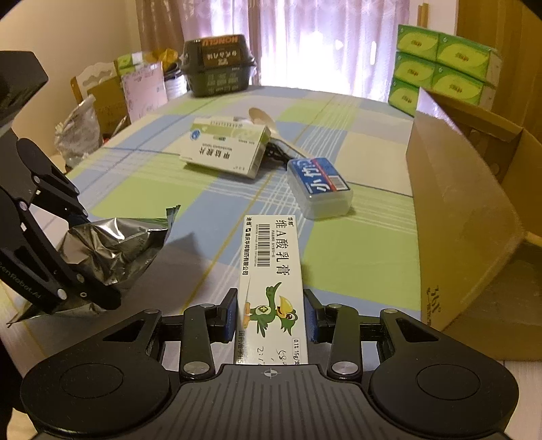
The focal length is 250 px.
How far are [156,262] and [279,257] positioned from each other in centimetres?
14.5

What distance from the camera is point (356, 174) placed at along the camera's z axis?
32.9 cm

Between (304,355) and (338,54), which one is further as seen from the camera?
(338,54)

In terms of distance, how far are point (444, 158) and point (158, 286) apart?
0.28 m

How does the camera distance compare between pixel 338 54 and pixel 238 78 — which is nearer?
pixel 238 78

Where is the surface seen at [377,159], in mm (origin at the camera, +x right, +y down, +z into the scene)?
(169, -117, 360)

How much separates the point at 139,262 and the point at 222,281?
7.6cm

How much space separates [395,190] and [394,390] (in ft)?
1.01

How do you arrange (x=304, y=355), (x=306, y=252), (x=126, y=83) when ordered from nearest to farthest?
(x=304, y=355), (x=306, y=252), (x=126, y=83)

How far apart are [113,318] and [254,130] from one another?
27.0cm

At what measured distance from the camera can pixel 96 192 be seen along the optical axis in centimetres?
33.1

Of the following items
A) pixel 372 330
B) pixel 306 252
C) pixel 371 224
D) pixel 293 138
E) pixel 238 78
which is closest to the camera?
pixel 372 330

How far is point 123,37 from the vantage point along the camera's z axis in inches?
49.17

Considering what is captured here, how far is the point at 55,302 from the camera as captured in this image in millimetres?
109

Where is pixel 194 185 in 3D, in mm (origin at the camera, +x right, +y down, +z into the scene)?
(-97, -65, 323)

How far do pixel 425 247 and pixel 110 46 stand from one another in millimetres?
2141

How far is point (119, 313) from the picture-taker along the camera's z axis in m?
0.19

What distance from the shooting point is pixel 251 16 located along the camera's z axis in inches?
41.49

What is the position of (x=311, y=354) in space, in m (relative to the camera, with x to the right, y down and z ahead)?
(0.028, 0.078, 0.152)

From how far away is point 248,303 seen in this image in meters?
0.13

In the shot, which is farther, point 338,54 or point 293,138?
point 338,54

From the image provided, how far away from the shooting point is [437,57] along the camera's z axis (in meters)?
0.37

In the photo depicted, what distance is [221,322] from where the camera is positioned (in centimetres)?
9.7
